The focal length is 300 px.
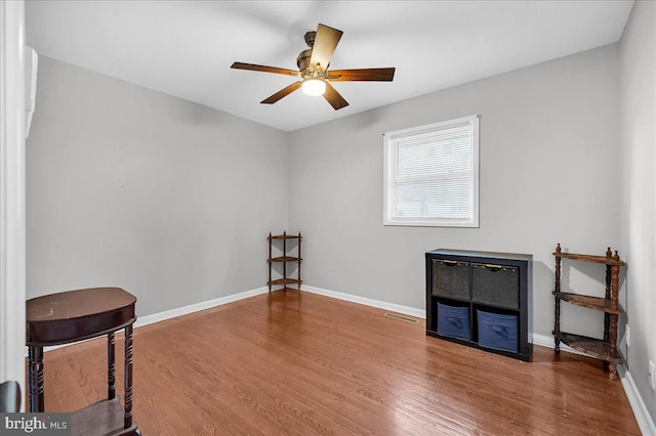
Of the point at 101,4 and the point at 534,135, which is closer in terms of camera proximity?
the point at 101,4

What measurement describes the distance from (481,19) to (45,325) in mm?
3204

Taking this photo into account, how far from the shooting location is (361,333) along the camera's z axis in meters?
3.18

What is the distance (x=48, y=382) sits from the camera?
221 centimetres

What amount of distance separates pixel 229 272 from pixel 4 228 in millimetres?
3934

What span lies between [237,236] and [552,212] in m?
3.72

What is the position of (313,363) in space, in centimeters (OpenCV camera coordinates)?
(-12, 121, 252)

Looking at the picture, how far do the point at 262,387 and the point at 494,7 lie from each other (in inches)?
124

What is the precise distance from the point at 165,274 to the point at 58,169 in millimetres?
1465

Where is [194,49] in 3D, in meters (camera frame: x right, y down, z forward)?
(-1.15, -1.45, 2.63)

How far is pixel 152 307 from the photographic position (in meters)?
3.44

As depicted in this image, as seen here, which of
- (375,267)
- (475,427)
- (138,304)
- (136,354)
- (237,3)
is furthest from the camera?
(375,267)

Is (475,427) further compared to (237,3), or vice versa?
(237,3)

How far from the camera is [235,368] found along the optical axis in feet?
8.01

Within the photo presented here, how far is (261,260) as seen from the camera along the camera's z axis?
469cm

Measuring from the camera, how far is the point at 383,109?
157 inches

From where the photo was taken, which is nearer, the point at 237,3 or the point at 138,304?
the point at 237,3

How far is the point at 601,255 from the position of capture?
8.58 ft

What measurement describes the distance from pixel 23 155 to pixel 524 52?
11.3 ft

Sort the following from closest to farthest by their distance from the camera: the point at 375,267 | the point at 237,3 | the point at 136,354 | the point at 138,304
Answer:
the point at 237,3, the point at 136,354, the point at 138,304, the point at 375,267

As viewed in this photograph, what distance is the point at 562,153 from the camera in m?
2.78

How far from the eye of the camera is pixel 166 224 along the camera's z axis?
358 cm

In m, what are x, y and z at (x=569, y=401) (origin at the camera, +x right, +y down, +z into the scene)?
(1.60, 1.22, 2.02)
